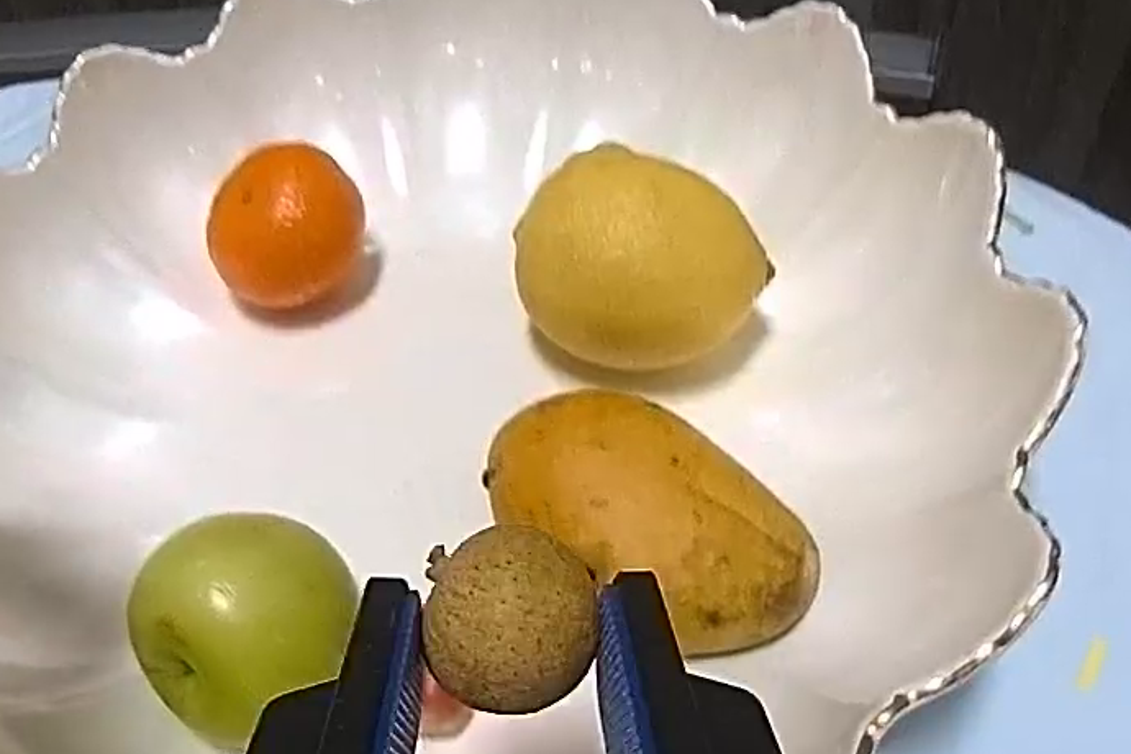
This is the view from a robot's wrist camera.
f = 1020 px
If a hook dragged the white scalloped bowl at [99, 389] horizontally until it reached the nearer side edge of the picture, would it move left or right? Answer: left
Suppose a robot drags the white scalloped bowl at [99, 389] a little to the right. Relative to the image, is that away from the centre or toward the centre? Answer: toward the centre
